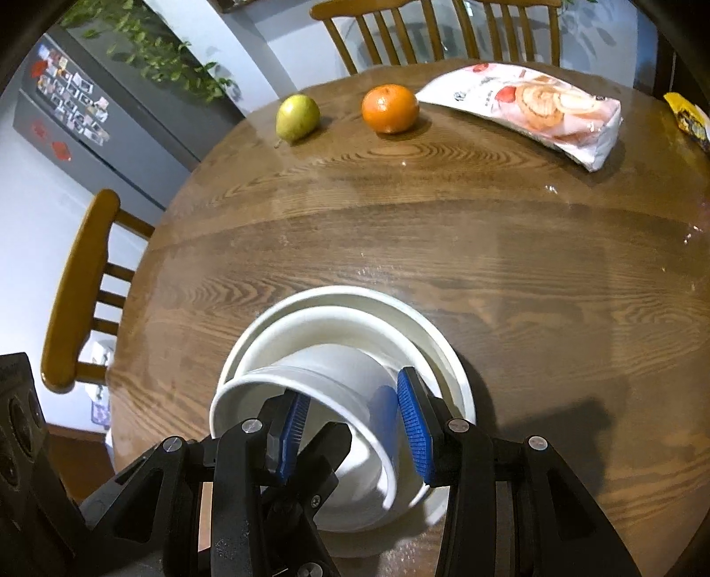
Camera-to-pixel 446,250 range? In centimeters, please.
roughly 18.7 cm

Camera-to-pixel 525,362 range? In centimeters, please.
roughly 14.2 cm

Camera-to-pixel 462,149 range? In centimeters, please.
roughly 21.5 cm

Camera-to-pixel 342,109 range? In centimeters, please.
roughly 30.8 cm

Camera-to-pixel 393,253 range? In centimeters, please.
roughly 20.1 cm

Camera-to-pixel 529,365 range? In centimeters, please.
roughly 14.0 cm

